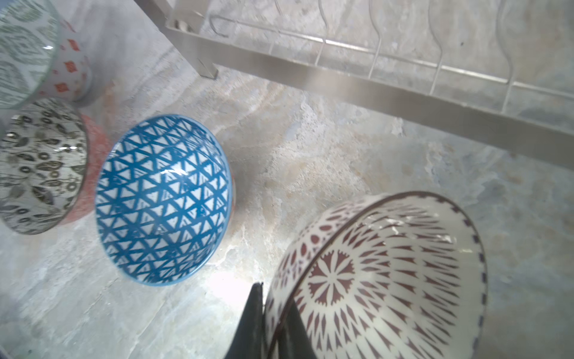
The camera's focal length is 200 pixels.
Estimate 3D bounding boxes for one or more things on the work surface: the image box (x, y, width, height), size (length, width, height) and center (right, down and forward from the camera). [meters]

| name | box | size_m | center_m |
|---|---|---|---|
| blue patterned bowl | [95, 115, 138, 171] | [0.117, 0.100, 0.053] | [-0.101, 0.015, 0.173] |

